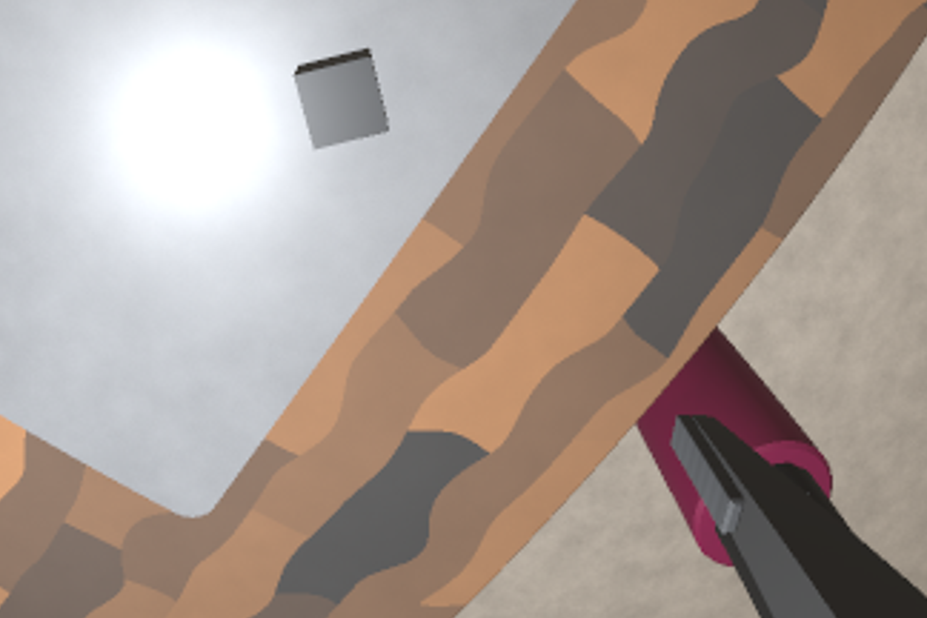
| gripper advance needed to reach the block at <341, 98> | 0.254 meters. |
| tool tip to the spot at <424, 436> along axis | 0.288 meters. |
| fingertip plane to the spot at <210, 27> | 0.286 meters. |
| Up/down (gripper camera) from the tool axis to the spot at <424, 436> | Down. |
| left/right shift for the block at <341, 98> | 0.007 meters right. |
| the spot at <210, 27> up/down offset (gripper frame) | 0.028 meters up. |
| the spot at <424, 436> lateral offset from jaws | 0.050 meters right. |
